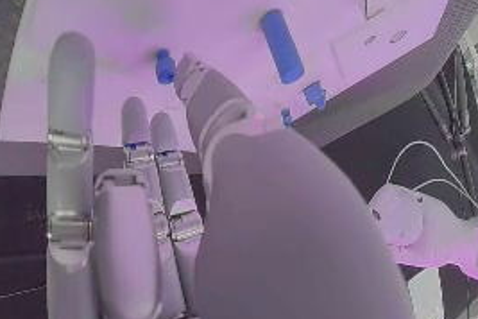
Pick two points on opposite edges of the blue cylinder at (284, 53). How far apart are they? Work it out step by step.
Actual span ≈ 4.1 cm
Edges: (269, 11), (295, 80)
Span in pixels = √((295 - 269)² + (80 - 11)²) = 74 px
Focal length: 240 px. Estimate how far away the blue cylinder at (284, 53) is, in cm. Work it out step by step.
Distance from the camera = focal length · actual span / span in pixels = 240 · 4.1 / 74 = 13.3 cm
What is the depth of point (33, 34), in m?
0.094
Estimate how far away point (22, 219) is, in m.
0.517
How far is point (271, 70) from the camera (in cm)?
22.5
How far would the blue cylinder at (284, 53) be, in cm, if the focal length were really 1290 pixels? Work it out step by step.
Distance from the camera = focal length · actual span / span in pixels = 1290 · 4.1 / 74 = 71.5 cm
